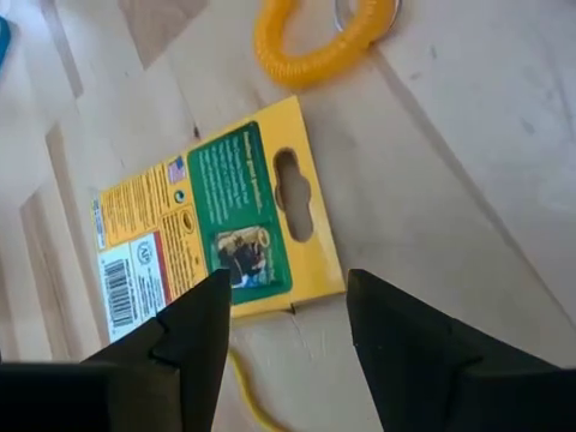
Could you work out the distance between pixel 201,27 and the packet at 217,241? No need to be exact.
About 0.10m, straight-line.
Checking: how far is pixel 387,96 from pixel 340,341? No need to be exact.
Roughly 0.08m.
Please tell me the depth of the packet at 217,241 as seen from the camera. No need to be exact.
Somewhere near 0.14m.
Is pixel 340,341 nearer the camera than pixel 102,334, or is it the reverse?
Pixel 340,341.
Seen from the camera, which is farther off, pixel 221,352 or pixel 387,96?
I'd go with pixel 387,96.
